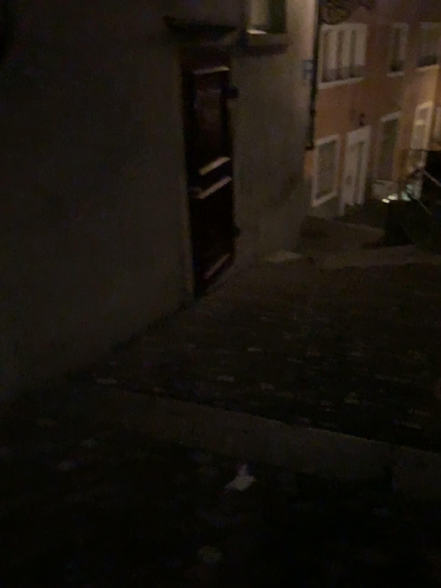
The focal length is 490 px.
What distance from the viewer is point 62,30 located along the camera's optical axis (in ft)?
7.59

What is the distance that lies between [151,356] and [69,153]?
1317 mm

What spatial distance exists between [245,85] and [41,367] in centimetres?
336

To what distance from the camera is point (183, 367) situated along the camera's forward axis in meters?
2.96

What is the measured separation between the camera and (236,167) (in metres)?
4.84

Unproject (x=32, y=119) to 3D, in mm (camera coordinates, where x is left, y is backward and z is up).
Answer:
(840, -2203, 754)

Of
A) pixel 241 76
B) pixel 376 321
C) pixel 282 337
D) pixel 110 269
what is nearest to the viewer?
pixel 110 269

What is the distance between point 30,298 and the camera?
2.37m

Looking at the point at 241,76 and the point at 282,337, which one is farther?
the point at 241,76

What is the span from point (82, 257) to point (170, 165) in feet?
3.76

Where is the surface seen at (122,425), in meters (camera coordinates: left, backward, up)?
(0.45, -2.24, -0.63)

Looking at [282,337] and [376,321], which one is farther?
[376,321]

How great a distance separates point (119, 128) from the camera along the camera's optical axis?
2.87m

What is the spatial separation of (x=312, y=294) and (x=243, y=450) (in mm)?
2763

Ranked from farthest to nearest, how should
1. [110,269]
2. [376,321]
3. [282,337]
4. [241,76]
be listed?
[241,76] > [376,321] > [282,337] > [110,269]

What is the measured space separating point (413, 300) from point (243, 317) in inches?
63.4

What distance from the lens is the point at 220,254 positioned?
15.3 feet

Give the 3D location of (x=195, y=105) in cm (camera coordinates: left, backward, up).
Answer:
(18, -374, 139)

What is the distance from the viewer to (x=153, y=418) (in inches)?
90.4

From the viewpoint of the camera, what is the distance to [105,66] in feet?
8.75

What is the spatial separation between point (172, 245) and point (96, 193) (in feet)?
3.59

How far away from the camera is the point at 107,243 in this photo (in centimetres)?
294
